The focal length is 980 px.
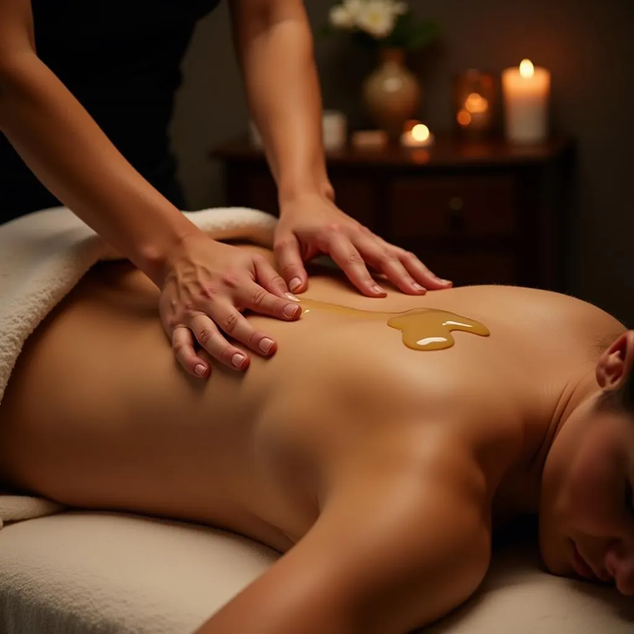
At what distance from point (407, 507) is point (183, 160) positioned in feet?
9.04

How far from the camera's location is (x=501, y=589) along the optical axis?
1.00 metres

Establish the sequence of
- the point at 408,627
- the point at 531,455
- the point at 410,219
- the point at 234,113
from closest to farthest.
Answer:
the point at 408,627, the point at 531,455, the point at 410,219, the point at 234,113

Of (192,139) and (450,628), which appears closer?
(450,628)

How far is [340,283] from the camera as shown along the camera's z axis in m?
1.33

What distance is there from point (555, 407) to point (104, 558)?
518 mm

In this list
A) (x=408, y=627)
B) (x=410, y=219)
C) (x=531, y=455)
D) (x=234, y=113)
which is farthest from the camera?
(x=234, y=113)

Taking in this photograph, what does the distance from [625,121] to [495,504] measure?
2.34 m

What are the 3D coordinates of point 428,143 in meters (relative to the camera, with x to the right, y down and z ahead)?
(0.34, -0.53, 2.97)

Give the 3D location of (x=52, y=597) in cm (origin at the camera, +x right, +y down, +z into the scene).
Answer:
(-28, 30, 103)

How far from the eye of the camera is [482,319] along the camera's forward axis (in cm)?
115

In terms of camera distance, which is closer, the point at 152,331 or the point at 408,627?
the point at 408,627

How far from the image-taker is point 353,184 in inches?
111

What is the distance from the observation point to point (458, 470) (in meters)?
0.94

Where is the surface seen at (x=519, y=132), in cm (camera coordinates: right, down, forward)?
(62, -56, 299)

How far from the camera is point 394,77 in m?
3.08

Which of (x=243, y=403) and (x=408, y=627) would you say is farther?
(x=243, y=403)

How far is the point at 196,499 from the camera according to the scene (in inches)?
44.9

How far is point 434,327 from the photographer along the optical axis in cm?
109

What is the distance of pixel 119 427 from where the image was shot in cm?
118

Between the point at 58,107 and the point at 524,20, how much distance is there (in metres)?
2.24

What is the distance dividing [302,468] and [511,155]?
1.93m

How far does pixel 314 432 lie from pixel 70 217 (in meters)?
0.62
